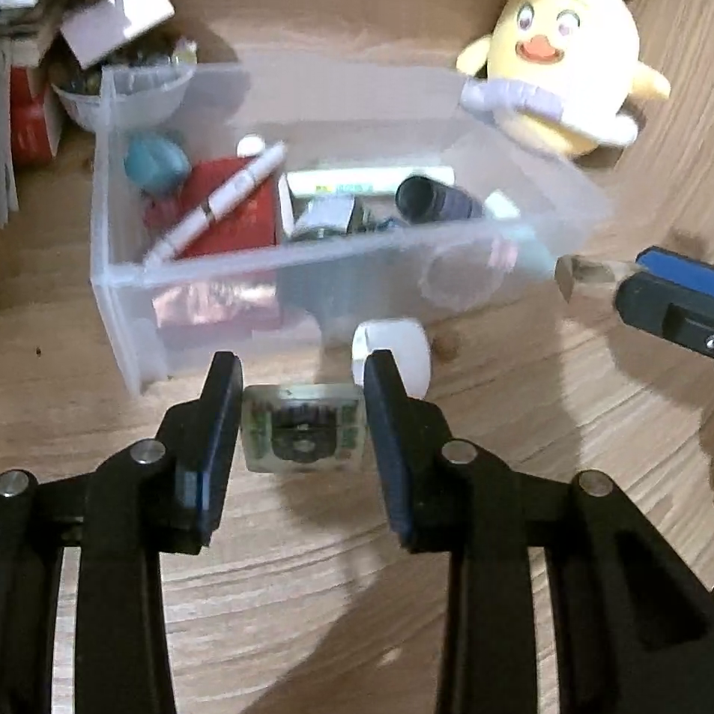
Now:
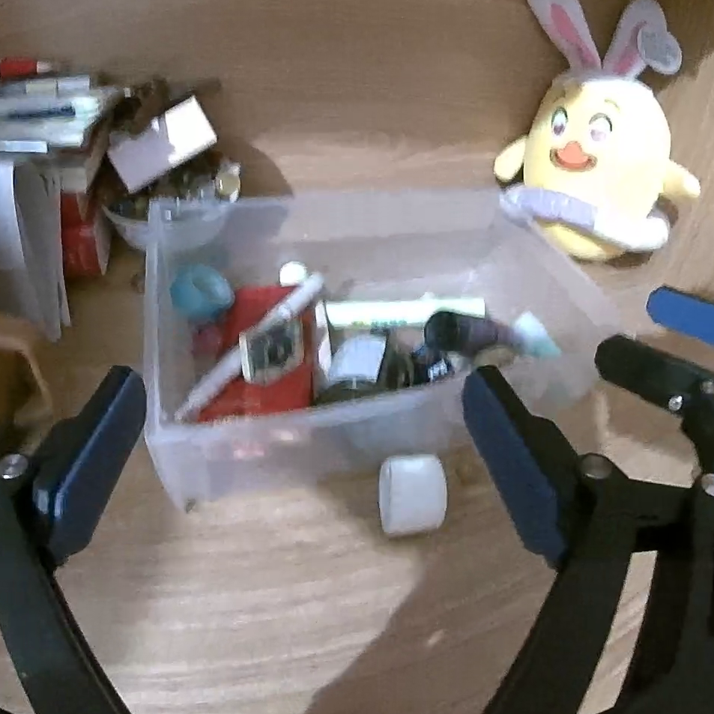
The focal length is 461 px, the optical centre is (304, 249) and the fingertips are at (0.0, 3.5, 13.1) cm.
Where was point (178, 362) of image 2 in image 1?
[130, 229]
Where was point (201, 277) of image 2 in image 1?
[157, 149]
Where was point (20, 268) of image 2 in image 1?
out of view
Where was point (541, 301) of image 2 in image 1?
[510, 184]
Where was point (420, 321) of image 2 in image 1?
[390, 188]
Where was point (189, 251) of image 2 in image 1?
[143, 126]
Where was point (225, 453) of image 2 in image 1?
[182, 313]
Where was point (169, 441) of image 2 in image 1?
[118, 283]
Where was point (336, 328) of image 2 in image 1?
[299, 197]
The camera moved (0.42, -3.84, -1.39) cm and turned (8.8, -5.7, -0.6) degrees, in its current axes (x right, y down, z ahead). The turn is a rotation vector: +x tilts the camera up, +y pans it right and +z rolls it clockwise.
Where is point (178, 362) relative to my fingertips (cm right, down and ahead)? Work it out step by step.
Match in image 1: (130, 229)
Lens distortion: too large to triangulate
Estimated depth ≈ 24.0 cm
Right of the camera ≈ -6.9 cm
Down from the camera ≈ 6.1 cm
Offset = (right, down, depth) - fingertips = (-6.9, 6.1, 24.0) - (0.0, 3.5, 13.1) = (-6.9, 2.6, 10.9) cm
If I closed now, would that point be between the fingertips? no
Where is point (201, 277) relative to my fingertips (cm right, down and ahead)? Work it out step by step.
Match in image 1: (157, 149)
Lens distortion: too large to triangulate
Estimated depth ≈ 29.2 cm
Right of the camera = (x - centre x) * depth / focal length = (201 - 304) * 29.2 / 461 = -6.5 cm
Down from the camera = (y - centre y) * depth / focal length = (277 - 249) * 29.2 / 461 = 1.8 cm
Offset = (right, down, depth) - fingertips = (-6.5, 1.8, 29.2) - (0.0, 3.5, 13.1) = (-6.5, -1.7, 16.1) cm
If I closed now, would that point be between the fingertips? no
